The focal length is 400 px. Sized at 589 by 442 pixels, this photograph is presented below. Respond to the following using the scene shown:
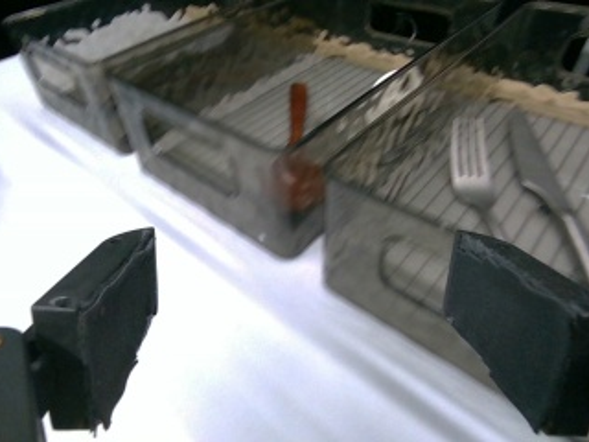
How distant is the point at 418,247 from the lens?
154 mm

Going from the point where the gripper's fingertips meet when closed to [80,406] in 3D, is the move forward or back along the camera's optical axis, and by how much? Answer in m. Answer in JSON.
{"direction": "back", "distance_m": 0.051}

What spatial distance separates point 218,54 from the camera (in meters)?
0.32

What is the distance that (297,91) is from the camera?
35.7 centimetres

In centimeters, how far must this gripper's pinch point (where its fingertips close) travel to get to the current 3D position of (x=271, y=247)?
11.7

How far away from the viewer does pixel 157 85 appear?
0.931ft

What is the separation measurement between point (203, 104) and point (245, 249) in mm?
149

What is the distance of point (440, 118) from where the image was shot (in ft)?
0.93

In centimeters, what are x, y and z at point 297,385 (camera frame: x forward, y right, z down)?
(17.8, 0.1, 7.3)

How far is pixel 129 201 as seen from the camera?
10.62 inches

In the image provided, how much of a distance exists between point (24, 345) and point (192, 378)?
0.14 metres

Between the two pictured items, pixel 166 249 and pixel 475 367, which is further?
pixel 166 249

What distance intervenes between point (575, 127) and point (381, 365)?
0.842ft

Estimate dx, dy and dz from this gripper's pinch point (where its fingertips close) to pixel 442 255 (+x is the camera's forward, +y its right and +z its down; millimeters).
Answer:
(37, 54, 6)

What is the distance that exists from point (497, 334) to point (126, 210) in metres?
0.24

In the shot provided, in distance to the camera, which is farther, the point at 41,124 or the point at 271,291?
the point at 41,124

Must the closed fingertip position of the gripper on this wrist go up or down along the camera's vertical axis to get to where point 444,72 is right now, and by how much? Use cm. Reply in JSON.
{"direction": "up", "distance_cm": 10.0}

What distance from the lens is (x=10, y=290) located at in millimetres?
218

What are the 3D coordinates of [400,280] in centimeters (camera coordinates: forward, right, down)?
(17.5, 4.5, 2.6)

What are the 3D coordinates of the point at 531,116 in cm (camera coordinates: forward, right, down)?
(33.0, 18.5, -8.2)

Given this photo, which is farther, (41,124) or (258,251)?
(41,124)

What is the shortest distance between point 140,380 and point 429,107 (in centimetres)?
22.4

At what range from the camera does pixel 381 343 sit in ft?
0.63

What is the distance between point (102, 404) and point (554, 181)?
0.29 meters

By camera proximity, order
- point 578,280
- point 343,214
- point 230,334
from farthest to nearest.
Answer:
point 578,280, point 230,334, point 343,214

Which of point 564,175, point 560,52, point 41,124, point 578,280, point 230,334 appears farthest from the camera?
point 41,124

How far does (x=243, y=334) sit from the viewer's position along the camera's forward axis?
0.20 m
